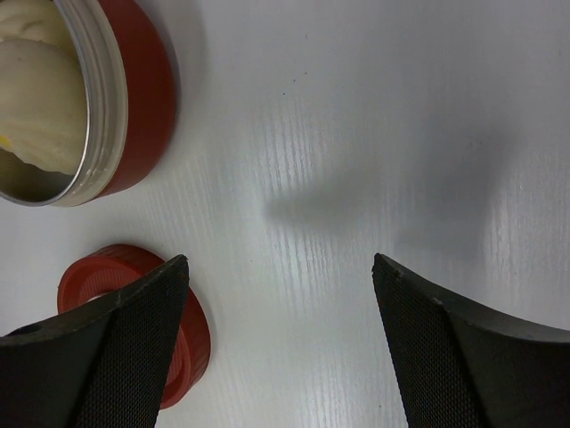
Based on this photo, what's the distance between pixel (x=437, y=256) and pixel (x=328, y=57)?
A. 0.285 m B. 0.477 m C. 0.170 m D. 0.102 m
D.
Which sits further from the lens, pixel (x=437, y=256) or pixel (x=193, y=110)?
A. pixel (x=193, y=110) B. pixel (x=437, y=256)
A.
Depth reading at pixel (x=328, y=57)?
A. 0.071 m B. 0.034 m C. 0.016 m D. 0.152 m
D.
Calculate the distance from pixel (x=520, y=171) to pixel (x=357, y=396).
A. 0.406 m B. 0.240 m C. 0.686 m D. 0.142 m
D.
hey which is further back, pixel (x=427, y=328) or pixel (x=357, y=396)
A. pixel (x=357, y=396) B. pixel (x=427, y=328)
A.
Say the depth of pixel (x=520, y=171).
A. 0.137 m B. 0.062 m
A.
How far off is pixel (x=107, y=134) from whoever took this picture?
A. 0.147 m B. 0.067 m
A.
